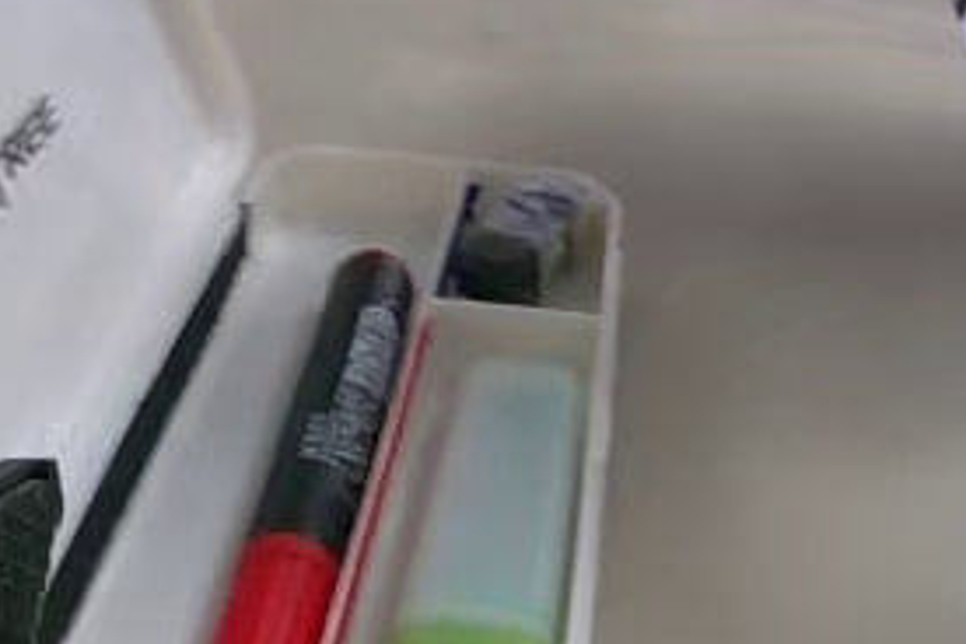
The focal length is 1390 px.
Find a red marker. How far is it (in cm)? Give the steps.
Location: (316, 477)
Opposite edges: (267, 481), (357, 507)
Size in pixels = sqrt((357 - 267)^2 + (507 - 481)^2) = 94 px
Actual size ≈ 1.5 cm
Depth = focal length * actual size / size in pixels = 1390 * 1.5 / 94 = 22.2 cm
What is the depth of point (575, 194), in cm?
30.2
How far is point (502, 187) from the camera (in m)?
0.303
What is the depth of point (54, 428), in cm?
22.0
